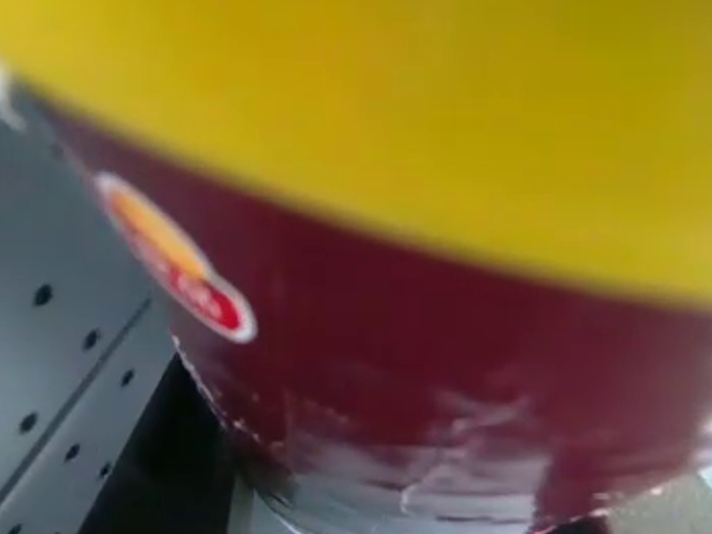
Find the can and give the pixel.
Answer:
(492,406)

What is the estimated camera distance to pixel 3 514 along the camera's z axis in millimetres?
162

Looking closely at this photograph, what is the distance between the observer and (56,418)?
0.169 meters

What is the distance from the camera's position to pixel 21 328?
147 mm

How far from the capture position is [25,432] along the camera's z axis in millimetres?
160

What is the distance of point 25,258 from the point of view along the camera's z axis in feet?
0.464

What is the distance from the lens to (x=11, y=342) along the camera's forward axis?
0.146m
